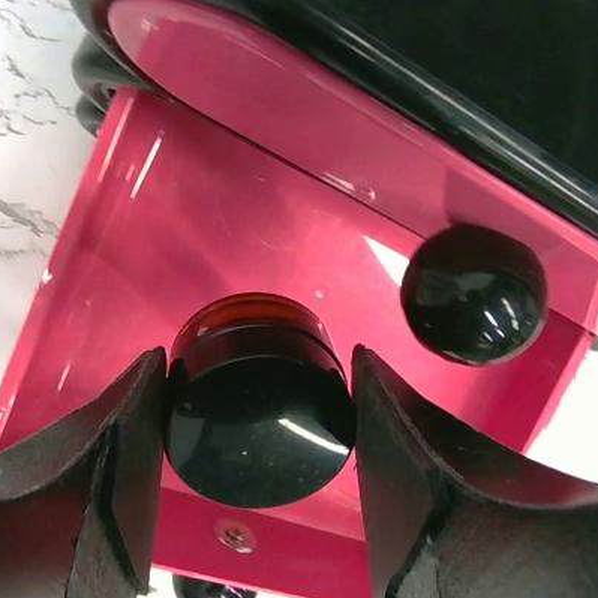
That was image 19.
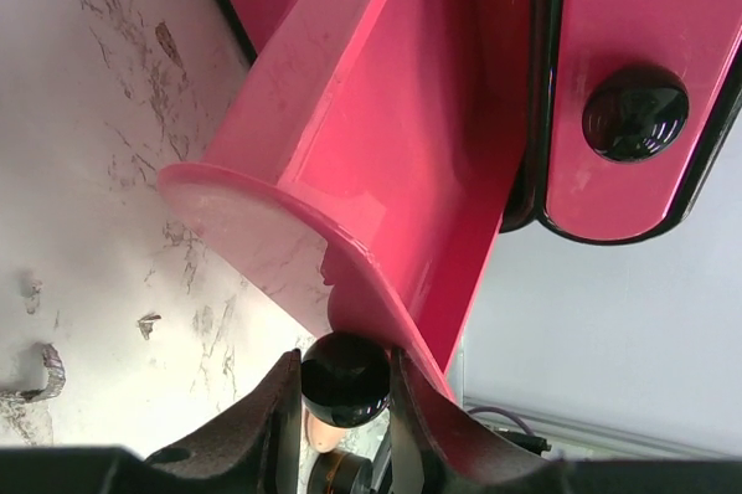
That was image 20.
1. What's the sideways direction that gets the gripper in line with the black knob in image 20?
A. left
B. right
B
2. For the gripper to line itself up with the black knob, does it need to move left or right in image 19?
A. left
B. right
B
